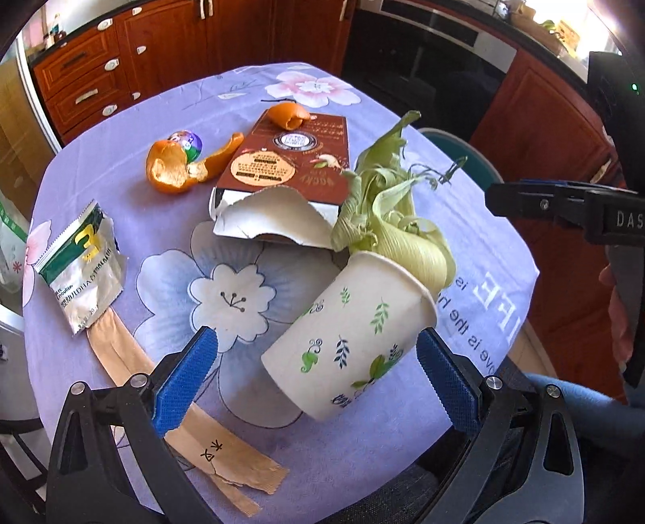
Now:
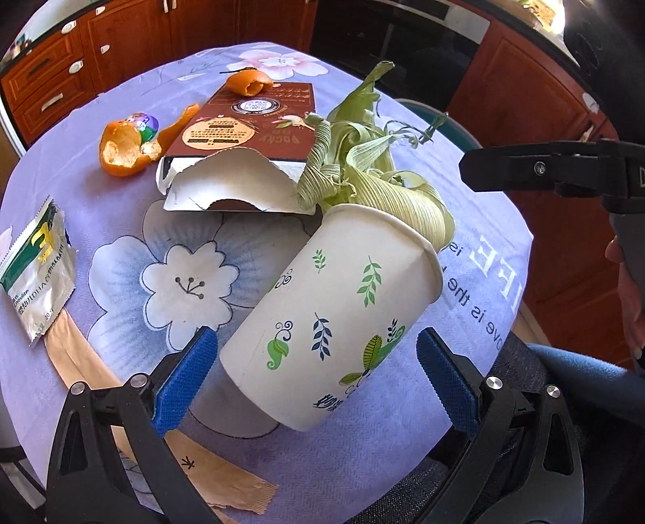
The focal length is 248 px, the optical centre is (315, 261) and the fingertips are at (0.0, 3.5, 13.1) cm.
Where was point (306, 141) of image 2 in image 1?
[339, 185]
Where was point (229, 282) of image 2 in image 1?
[267, 300]
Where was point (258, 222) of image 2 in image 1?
[294, 250]
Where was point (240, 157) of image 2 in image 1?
[282, 196]
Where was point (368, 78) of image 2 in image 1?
[397, 125]
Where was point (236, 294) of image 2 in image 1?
[272, 311]
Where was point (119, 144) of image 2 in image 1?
[166, 161]
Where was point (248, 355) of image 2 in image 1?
[286, 361]
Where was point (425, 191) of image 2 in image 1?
[435, 237]
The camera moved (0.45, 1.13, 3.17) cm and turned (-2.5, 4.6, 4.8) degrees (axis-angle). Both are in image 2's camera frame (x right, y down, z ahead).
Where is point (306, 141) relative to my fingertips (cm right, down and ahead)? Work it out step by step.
Same point in image 1: (339, 185)
Lens distortion: too large to triangulate
Depth by eye ≈ 15.0 cm
Right of the camera ≈ -0.6 cm
Down from the camera ≈ -7.9 cm
Offset = (right, down, depth) − fingertips = (-0.6, -7.9, 15.0) − (0.0, 3.5, 13.1) = (-0.6, -11.4, 1.9) cm
Between the fingers? no
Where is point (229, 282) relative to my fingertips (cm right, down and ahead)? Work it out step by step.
Same point in image 1: (267, 300)
Lens distortion: too large to triangulate
Depth by eye ≈ 14.0 cm
Right of the camera = (x − centre x) × depth / focal length = (229 − 315) × 14.0 / 248 = -4.9 cm
Down from the camera = (y − centre y) × depth / focal length = (282 − 261) × 14.0 / 248 = 1.2 cm
Offset = (right, down, depth) − fingertips = (-4.9, 1.2, 14.0) − (0.0, 3.5, 13.1) = (-4.9, -2.3, 0.9) cm
Between the fingers? no
